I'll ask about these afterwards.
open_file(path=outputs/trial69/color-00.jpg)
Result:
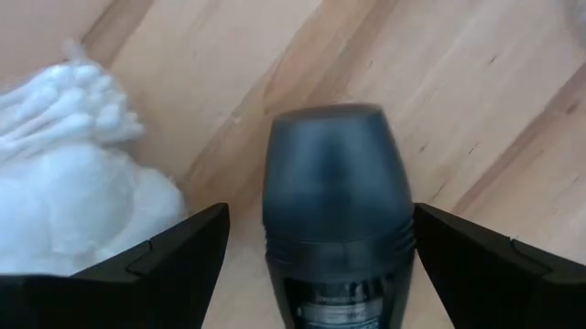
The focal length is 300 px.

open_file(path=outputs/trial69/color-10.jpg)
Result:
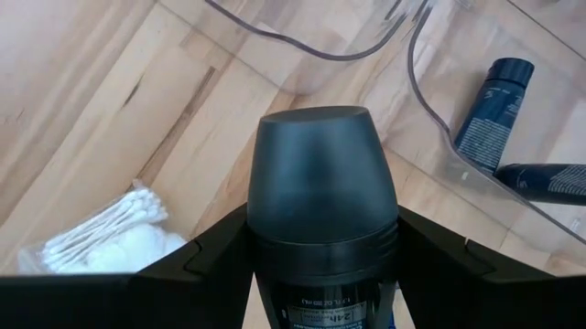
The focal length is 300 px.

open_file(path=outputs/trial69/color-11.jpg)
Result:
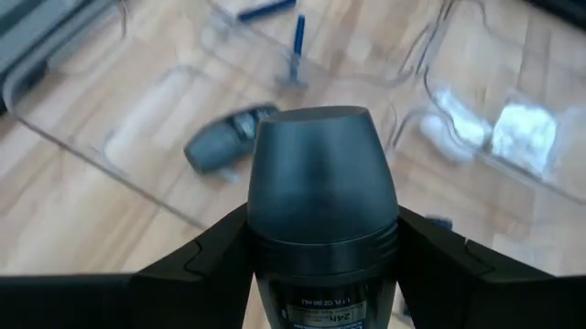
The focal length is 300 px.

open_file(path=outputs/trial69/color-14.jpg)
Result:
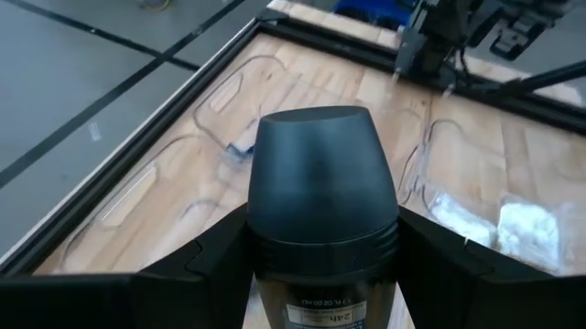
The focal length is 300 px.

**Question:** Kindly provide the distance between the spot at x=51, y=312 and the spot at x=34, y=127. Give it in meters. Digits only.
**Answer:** 1.920

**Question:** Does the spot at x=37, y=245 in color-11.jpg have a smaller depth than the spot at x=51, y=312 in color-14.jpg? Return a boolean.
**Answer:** False

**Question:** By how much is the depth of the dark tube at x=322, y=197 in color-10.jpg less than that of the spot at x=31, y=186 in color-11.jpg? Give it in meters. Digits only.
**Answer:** 0.197

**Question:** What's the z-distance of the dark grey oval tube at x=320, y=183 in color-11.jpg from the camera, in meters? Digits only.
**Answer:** 0.076

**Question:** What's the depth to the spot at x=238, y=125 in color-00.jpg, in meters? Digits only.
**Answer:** 0.112

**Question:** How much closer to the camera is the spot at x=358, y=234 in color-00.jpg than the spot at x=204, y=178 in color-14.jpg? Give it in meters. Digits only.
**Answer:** 0.327

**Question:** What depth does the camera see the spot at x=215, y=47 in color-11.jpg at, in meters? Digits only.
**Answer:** 0.364

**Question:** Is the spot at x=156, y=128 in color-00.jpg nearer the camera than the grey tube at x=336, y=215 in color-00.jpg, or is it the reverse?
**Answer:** grey tube at x=336, y=215 in color-00.jpg

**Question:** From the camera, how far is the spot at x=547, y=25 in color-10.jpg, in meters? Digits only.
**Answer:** 0.265

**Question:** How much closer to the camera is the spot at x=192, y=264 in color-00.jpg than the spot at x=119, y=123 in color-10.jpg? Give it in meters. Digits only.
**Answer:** 0.138

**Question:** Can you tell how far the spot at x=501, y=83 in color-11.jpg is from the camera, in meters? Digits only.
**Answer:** 0.436

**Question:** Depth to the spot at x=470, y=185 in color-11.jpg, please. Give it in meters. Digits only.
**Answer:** 0.363

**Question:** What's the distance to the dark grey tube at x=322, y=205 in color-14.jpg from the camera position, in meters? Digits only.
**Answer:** 0.076

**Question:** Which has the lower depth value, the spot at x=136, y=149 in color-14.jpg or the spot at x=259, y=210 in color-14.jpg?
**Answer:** spot at x=259, y=210 in color-14.jpg

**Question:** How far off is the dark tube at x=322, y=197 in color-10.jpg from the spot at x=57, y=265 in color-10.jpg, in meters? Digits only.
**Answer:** 0.211

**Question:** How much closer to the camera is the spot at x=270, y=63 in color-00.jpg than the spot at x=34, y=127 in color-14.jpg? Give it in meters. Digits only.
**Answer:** 1.350

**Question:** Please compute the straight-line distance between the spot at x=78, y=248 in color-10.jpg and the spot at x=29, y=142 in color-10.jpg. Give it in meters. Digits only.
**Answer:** 0.085

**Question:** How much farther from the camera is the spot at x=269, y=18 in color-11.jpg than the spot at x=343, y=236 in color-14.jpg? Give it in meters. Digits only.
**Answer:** 0.319

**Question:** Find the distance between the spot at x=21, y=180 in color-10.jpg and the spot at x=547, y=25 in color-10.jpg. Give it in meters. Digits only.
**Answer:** 0.446

